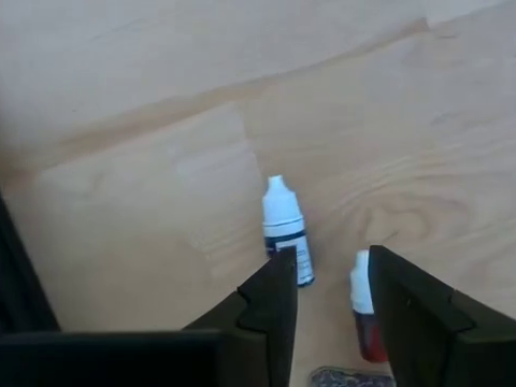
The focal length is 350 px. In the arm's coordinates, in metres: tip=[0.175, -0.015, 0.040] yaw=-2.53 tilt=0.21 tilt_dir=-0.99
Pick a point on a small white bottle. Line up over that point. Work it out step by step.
Small white bottle: pixel (285, 221)
Spot straight below the gripper: (319, 220)
Error right in the picture ≈ -0.016 m
Error up in the picture ≈ 0.001 m
Picture right, in the arm's axes = (cos(yaw), sin(yaw)) = (cos(-2.53), sin(-2.53)) = (-0.819, -0.574)
Picture up, in the arm's axes = (-sin(yaw), cos(yaw)) = (0.574, -0.819)
Move = error right * picture right + error up * picture up = -0.016 * (-0.819, -0.574) + 0.001 * (0.574, -0.819) = (0.014, 0.008) m
Goal = tip + move = (0.175, -0.015) + (0.014, 0.008) = (0.189, -0.007) m
Length of the move = sqrt(0.014^2 + 0.008^2) = 0.016 m
Already lined up (within 0.02 m)? 0.016 < 0.02, so yes
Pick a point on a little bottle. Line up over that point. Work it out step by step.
Little bottle: pixel (373, 350)
Spot straight below the gripper: (319, 220)
Error right in the picture ≈ 0.025 m
Error up in the picture ≈ -0.060 m
Picture right, in the arm's axes = (cos(yaw), sin(yaw)) = (cos(-2.53), sin(-2.53)) = (-0.819, -0.574)
Picture up, in the arm's axes = (-sin(yaw), cos(yaw)) = (0.574, -0.819)
Move = error right * picture right + error up * picture up = 0.025 * (-0.819, -0.574) + (-0.060) * (0.574, -0.819) = (-0.055, 0.035) m
Goal = tip + move = (0.175, -0.015) + (-0.055, 0.035) = (0.120, 0.020) m
Length of the move = sqrt((-0.055)^2 + 0.035^2) = 0.065 m
Already lined up (within 0.02 m)? 0.065 >= 0.02, so no
